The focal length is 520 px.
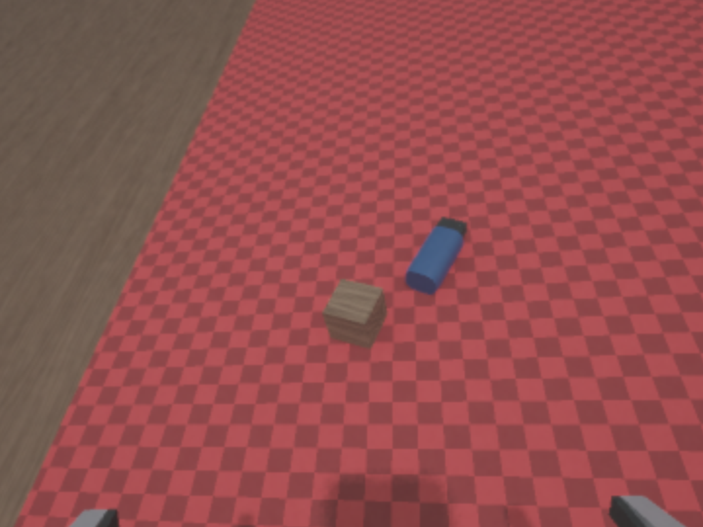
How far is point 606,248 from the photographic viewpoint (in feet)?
1.077

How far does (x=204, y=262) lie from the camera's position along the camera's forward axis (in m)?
0.379

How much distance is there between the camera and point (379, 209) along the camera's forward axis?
1.270 feet

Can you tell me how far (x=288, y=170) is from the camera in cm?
44.1

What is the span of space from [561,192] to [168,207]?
0.304m

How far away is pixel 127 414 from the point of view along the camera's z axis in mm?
299

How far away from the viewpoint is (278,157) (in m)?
0.457

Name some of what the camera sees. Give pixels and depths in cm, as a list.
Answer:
- block [356, 313]: 29.0 cm
- plug [436, 256]: 32.1 cm

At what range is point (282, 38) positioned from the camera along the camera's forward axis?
24.86 inches

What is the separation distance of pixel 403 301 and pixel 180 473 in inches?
6.27

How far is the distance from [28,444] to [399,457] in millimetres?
1154

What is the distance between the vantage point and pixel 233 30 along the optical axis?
252.0cm

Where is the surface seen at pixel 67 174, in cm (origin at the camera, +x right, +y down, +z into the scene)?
(-103.7, -32.3, 185.7)

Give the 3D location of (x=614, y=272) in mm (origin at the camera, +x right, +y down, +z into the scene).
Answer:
(152, 5, 315)
